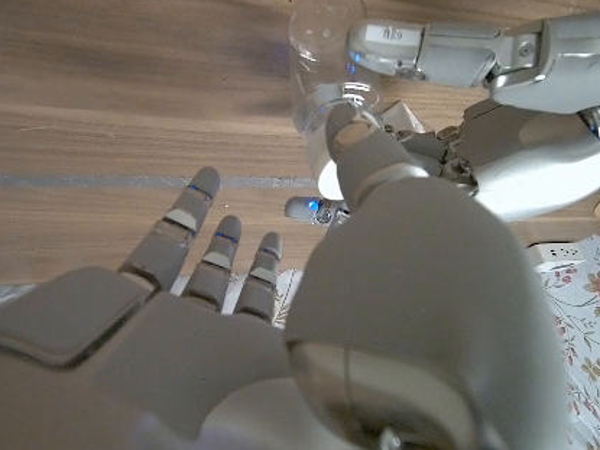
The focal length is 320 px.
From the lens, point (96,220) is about 14.9in away.
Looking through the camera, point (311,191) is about 16.6in away.
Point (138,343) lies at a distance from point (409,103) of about 12.9in.
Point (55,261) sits 17.2in from the camera.
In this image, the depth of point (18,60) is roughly 8.4in.
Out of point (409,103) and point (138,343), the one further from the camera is point (409,103).
